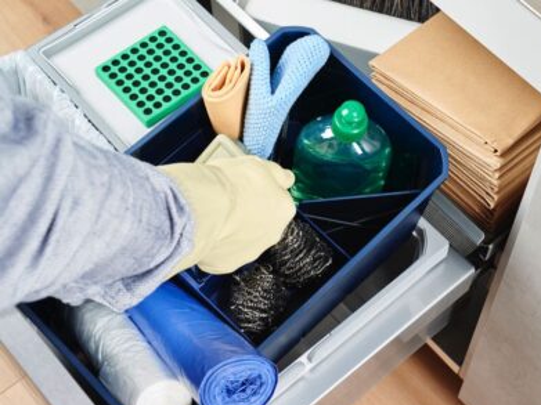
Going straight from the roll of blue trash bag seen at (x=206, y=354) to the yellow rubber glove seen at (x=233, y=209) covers 0.4 ft.
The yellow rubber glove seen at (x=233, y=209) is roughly 0.4 ft across.
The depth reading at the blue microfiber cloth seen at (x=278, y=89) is 4.3 ft.
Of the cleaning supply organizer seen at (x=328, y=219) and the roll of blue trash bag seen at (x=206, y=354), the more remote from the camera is the cleaning supply organizer.
